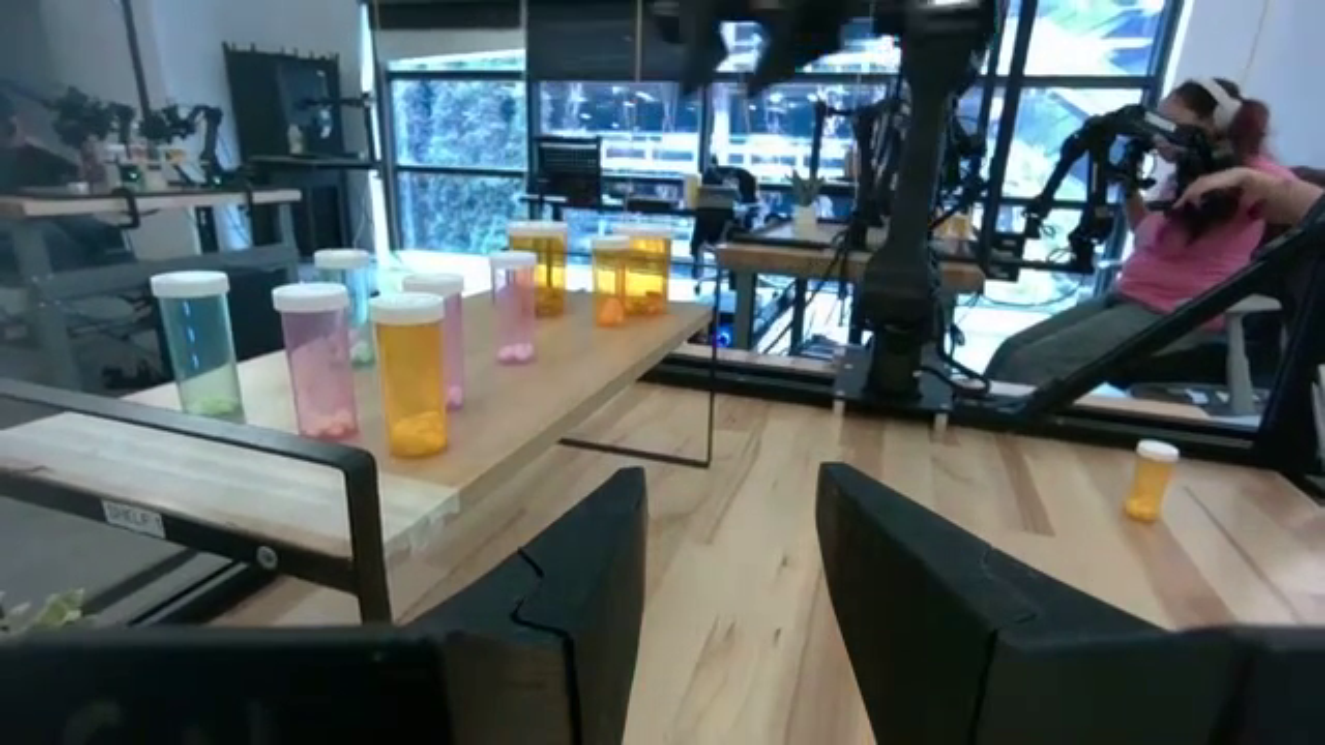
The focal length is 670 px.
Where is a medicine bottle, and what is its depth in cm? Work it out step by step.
Location: (410, 373)
Edges: (406, 292), (414, 457)
Span in the image = √((414 − 406)² + (457 − 292)²) = 165 px
Actual span ≈ 6.4 cm
Distance from the camera = focal length × actual span / span in the image = 670 × 6.4 / 165 = 26.0 cm
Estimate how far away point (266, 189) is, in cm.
327.3
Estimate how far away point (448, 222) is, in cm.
472.6
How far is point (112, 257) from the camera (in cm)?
288.9
